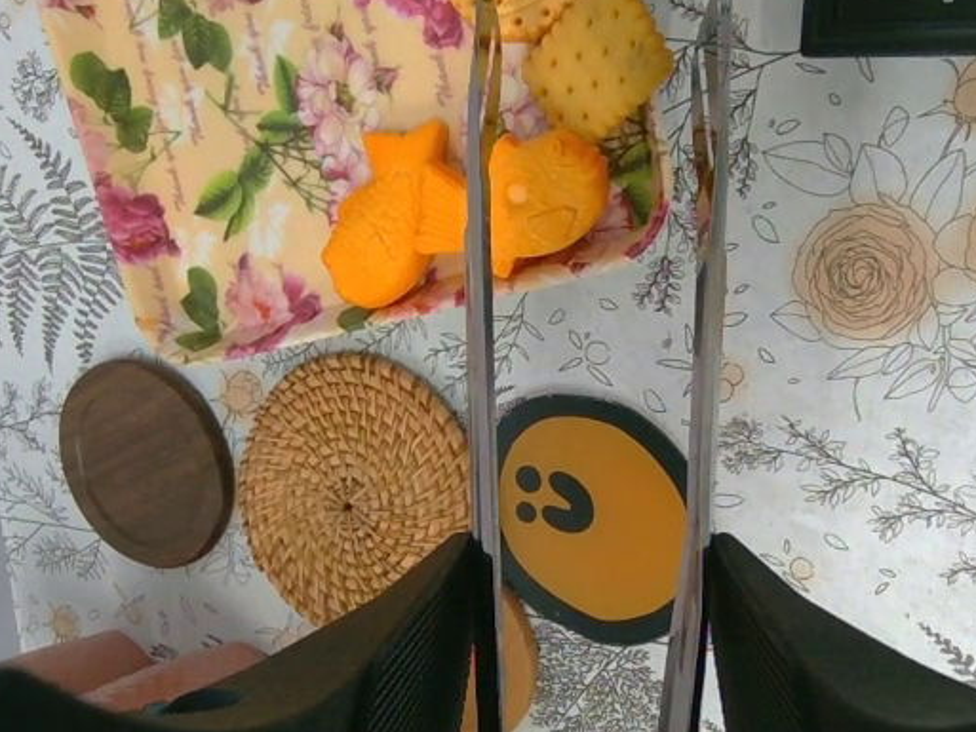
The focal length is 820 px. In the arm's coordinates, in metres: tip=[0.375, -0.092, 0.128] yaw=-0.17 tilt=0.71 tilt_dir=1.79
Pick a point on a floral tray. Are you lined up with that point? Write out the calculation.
Floral tray: at (238, 69)
Where the gripper would land if it went straight down: (718, 419)
Error right in the picture: about -0.168 m
Error up in the picture: about 0.113 m
Picture right, in the arm's axes = (cos(yaw), sin(yaw)) = (cos(-0.17), sin(-0.17)) = (0.986, -0.169)
Picture up, in the arm's axes = (-sin(yaw), cos(yaw)) = (0.169, 0.986)
Move = error right * picture right + error up * picture up = -0.168 * (0.986, -0.169) + 0.113 * (0.169, 0.986) = (-0.147, 0.140) m
Target = tip + move = (0.375, -0.092) + (-0.147, 0.140) = (0.228, 0.048) m
Distance to move = sqrt((-0.147)^2 + 0.140^2) = 0.203 m
Lined up (within 0.02 m)? 0.203 >= 0.02, so no
